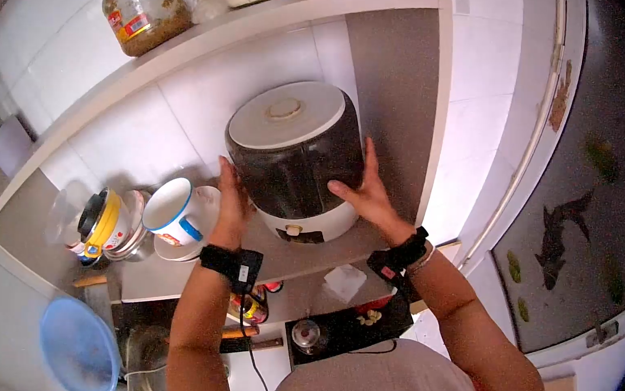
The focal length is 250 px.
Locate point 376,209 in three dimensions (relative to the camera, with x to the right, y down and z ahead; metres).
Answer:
(0.097, 0.022, 0.370)

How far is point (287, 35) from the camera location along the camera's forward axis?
0.406m

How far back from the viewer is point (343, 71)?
0.471 m

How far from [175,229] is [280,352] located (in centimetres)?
50.4

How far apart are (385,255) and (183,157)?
1.650ft

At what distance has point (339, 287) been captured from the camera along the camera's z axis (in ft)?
2.276

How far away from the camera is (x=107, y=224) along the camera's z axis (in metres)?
0.405

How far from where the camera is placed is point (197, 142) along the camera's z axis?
1.755ft

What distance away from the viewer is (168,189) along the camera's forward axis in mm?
472

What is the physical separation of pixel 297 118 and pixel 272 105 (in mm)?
65

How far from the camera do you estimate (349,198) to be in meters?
0.365

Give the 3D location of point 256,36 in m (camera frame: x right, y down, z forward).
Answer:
(-0.101, -0.309, 0.403)

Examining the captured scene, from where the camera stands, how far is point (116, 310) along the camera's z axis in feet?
1.571

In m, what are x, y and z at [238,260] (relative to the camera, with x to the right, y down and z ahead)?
(-0.106, 0.095, 0.343)

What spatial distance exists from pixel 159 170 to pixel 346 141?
0.482 meters

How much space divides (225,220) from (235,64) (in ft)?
1.033

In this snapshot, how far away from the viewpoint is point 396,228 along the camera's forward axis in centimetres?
36.7
